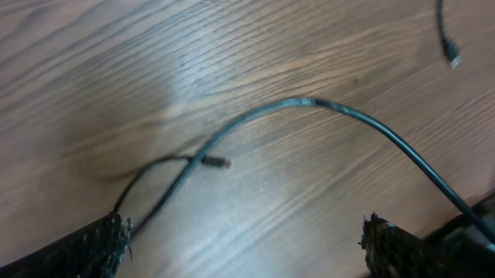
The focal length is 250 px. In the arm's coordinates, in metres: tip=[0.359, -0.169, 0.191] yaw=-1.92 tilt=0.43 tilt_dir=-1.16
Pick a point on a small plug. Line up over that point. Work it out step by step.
Small plug: pixel (219, 163)
Going straight down, the gripper lands at: (191, 141)
Gap right in the picture: about 0.031 m
Gap up in the picture: about -0.028 m
Picture right, in the arm's axes = (cos(yaw), sin(yaw)) = (cos(-1.92), sin(-1.92)) = (-0.342, -0.940)
Picture up, in the arm's axes = (-sin(yaw), cos(yaw)) = (0.940, -0.342)
Move = gap right * picture right + gap up * picture up = 0.031 * (-0.342, -0.940) + (-0.028) * (0.940, -0.342) = (-0.037, -0.020) m
Goal = tip + move = (0.359, -0.169) + (-0.037, -0.020) = (0.322, -0.189) m
Distance to move = sqrt((-0.037)^2 + (-0.020)^2) = 0.042 m
Already lined up (within 0.02 m)? 0.042 >= 0.02, so no
